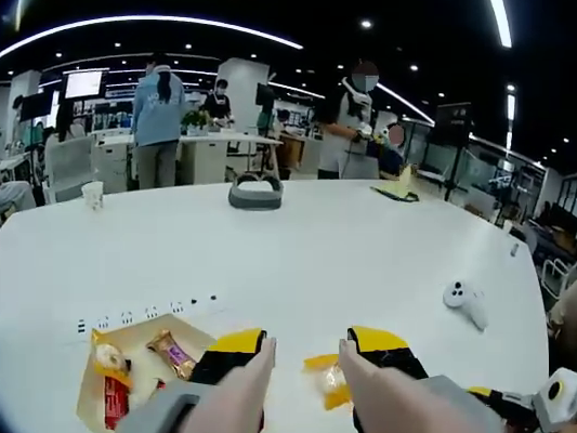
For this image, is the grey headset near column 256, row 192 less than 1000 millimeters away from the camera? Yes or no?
yes

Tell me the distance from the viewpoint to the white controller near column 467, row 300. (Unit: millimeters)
334 millimeters

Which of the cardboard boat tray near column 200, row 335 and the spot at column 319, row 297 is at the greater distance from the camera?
the spot at column 319, row 297

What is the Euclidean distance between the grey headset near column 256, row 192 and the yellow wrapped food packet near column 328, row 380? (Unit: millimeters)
552 millimeters

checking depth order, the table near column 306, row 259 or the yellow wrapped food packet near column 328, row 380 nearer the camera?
the yellow wrapped food packet

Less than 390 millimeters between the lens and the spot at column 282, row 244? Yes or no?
no

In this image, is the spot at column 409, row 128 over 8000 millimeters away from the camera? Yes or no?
no

